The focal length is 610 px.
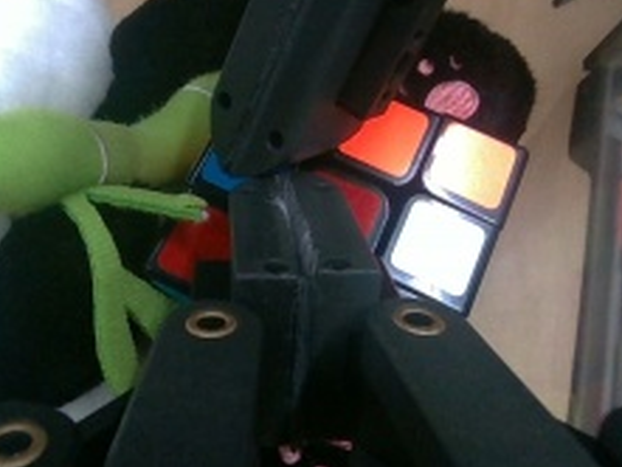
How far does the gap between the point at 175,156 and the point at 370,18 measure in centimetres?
5.6

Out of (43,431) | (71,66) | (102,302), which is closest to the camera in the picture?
(43,431)

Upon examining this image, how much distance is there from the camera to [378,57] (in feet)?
0.290

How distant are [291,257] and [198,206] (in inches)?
1.07

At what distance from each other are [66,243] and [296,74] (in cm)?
5.7

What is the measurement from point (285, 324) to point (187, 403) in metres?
0.021

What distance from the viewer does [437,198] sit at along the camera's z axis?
4.10 inches

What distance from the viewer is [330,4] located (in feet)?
0.271

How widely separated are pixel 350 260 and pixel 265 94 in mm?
31

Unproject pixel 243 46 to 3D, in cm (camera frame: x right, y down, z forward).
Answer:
(-1.1, -2.9, 9.2)

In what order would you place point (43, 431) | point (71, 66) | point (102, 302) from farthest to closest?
point (71, 66) > point (102, 302) > point (43, 431)

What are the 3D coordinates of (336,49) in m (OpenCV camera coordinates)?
(0.003, -0.026, 0.085)

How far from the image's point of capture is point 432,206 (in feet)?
0.338

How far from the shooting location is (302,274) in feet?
0.243

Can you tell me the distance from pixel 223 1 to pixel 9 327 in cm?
8.9

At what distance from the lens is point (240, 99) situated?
0.310 feet

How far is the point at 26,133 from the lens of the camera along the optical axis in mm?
98

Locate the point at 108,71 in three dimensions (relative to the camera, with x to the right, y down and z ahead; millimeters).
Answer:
(-49, -39, 141)

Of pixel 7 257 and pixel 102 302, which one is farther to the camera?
pixel 7 257

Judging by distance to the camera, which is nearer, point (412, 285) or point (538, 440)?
point (538, 440)

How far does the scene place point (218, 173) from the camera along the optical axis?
0.338 feet

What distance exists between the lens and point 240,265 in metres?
0.074
